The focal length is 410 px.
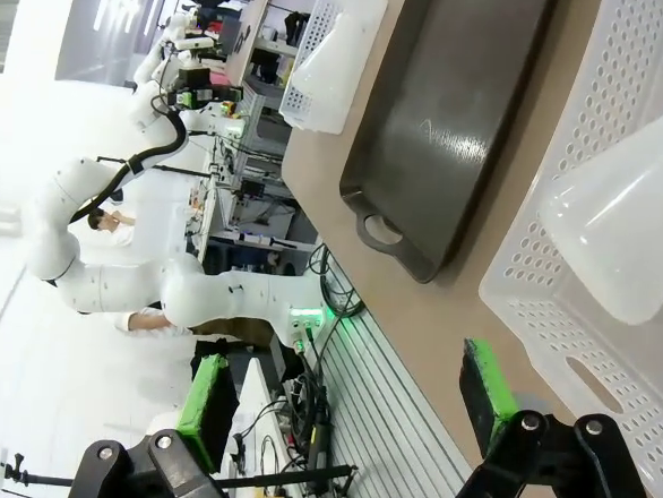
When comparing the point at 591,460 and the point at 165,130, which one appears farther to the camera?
the point at 165,130

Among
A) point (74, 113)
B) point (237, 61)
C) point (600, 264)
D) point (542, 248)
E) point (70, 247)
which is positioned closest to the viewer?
point (600, 264)

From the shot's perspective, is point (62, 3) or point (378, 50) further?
point (62, 3)

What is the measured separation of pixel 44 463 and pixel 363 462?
2496mm

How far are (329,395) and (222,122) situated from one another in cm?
200.2

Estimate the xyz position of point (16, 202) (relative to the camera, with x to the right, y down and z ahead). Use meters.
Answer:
(-3.692, -0.586, 3.789)

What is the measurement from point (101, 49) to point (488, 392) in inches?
222.08

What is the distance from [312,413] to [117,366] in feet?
8.929

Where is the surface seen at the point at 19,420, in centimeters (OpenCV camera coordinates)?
(-222.0, 118.3, 211.7)

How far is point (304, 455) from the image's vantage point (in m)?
0.937

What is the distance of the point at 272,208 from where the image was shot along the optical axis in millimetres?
3587

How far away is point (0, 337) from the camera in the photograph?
2596 mm

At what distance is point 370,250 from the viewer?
0.584m

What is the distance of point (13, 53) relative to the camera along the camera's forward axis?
302.1 cm

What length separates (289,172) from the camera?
0.980 m

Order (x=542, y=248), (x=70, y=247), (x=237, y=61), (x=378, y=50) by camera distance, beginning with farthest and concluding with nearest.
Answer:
(x=237, y=61) > (x=70, y=247) > (x=378, y=50) > (x=542, y=248)

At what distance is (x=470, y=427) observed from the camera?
360mm

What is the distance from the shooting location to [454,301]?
412 millimetres

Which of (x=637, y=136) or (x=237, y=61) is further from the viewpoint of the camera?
(x=237, y=61)

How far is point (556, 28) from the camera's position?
1.038 feet

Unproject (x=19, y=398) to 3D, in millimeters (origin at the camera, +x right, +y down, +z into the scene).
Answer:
(-2312, 1076, 2256)

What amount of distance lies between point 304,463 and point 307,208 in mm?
620

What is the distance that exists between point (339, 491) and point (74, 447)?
2.395m
